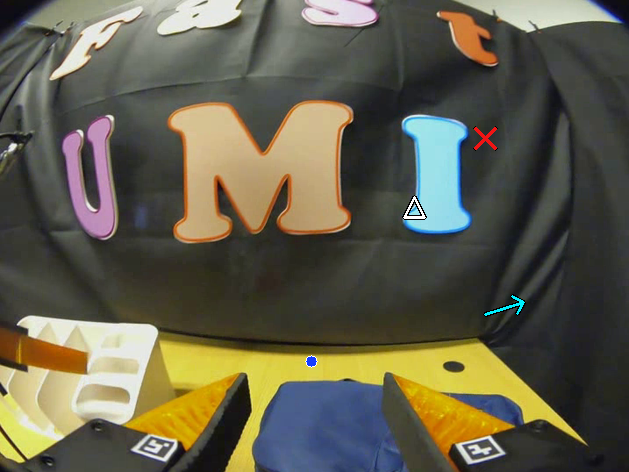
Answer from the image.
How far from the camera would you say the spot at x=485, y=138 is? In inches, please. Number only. 22.0
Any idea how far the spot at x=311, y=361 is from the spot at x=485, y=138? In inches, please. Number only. 28.8
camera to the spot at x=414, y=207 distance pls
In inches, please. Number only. 22.5
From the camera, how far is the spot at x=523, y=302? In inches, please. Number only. 24.6
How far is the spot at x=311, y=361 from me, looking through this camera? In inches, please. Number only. 22.7
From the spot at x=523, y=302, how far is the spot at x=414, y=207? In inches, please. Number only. 18.9
